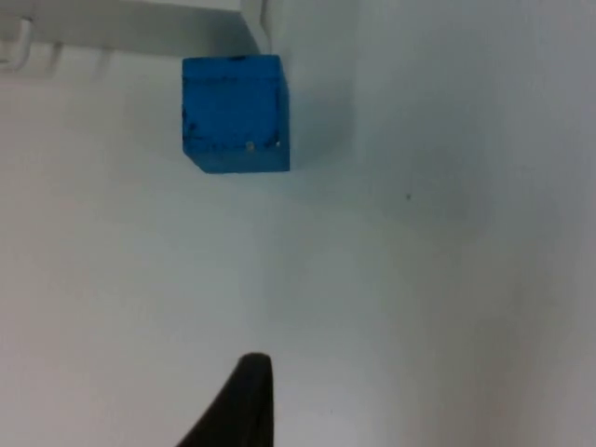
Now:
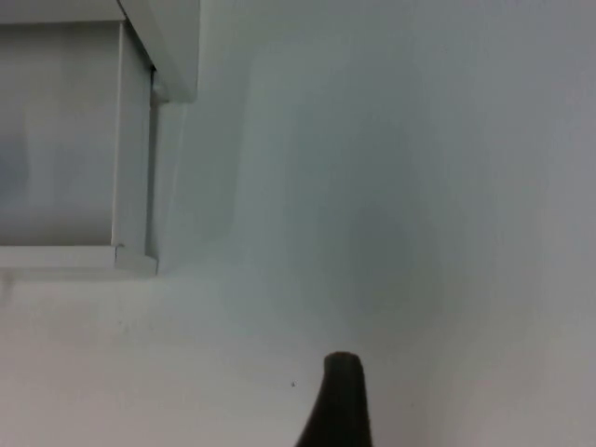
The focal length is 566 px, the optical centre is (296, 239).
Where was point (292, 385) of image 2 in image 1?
[410, 197]
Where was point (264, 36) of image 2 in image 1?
out of view
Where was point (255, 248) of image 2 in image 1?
[385, 41]
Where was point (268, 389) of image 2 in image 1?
[382, 198]
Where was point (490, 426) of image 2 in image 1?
out of view
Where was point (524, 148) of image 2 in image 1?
out of view
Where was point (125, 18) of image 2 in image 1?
out of view
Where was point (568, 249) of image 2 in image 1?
out of view
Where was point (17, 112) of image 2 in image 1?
out of view
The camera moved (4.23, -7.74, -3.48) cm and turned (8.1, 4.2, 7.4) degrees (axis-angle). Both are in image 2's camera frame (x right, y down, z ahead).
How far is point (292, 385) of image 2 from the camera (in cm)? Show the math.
Match in image 1: (410, 197)
Lens distortion: small
Corrected for the turn = (410, 197) rotated by (-8.1, -4.2, -7.4) degrees = (366, 265)
Parallax in y = 265 - 385 = -120 px
Pixels from centre = 265 - 239 = 26 px
Depth = (focal length * move down - pixels from centre * move ahead) / parallax = (566 * (-7.74) - 26 * (-3.48)) / (-120) = (-4380.84 - (-90.48)) / (-120) = -4290.36 / (-120) = 35.8 cm
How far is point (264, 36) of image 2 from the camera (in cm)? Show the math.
Match in image 1: out of view, so can't triangulate
Estimated depth: about 42.3 cm
